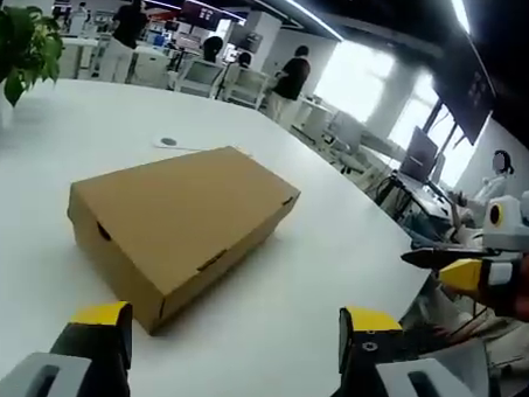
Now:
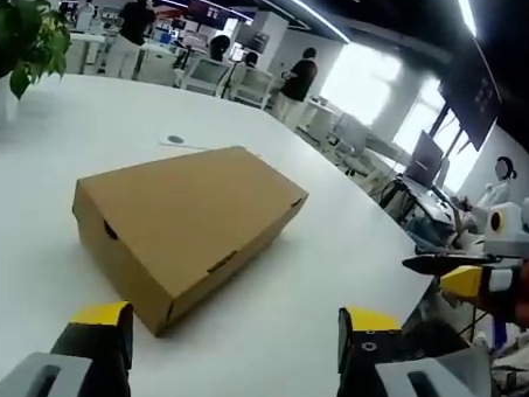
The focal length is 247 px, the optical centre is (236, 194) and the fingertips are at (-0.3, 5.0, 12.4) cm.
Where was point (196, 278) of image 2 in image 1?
[187, 276]
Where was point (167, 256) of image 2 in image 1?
[158, 255]
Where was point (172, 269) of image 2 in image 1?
[163, 268]
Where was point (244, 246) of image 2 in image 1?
[235, 245]
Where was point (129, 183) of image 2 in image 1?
[121, 186]
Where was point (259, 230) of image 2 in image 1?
[251, 228]
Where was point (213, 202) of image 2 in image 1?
[203, 202]
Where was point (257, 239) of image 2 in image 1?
[249, 237]
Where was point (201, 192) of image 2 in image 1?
[192, 192]
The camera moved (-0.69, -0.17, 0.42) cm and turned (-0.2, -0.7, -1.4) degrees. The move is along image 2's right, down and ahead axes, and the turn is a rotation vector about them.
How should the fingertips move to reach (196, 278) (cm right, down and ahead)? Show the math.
Match in image 1: (187, 276)
Lens distortion: small
With the camera's turn undone = (187, 276) rotated by (0.2, 0.7, 1.4) degrees = (188, 274)
Parallax in x = 188 - 196 = -8 px, too small to triangulate
Estimated depth ≈ 17.9 cm
Right of the camera ≈ -3.1 cm
Down from the camera ≈ 6.4 cm
Offset = (right, down, depth) - fingertips = (-3.1, 6.4, 17.9) - (-0.3, 5.0, 12.4) = (-2.8, 1.4, 5.5) cm
If I closed now, would that point be between the fingertips? no
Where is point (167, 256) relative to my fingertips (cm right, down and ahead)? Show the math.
Match in image 1: (158, 255)
Lens distortion: small
With the camera's turn undone = (158, 255) rotated by (0.2, 0.7, 1.4) degrees = (160, 252)
Parallax in x = 160 - 167 = -7 px, too small to triangulate
Estimated depth ≈ 18.5 cm
Right of the camera ≈ -5.5 cm
Down from the camera ≈ 4.8 cm
Offset = (right, down, depth) - fingertips = (-5.5, 4.8, 18.5) - (-0.3, 5.0, 12.4) = (-5.2, -0.2, 6.1) cm
If I closed now, would that point be between the fingertips? no
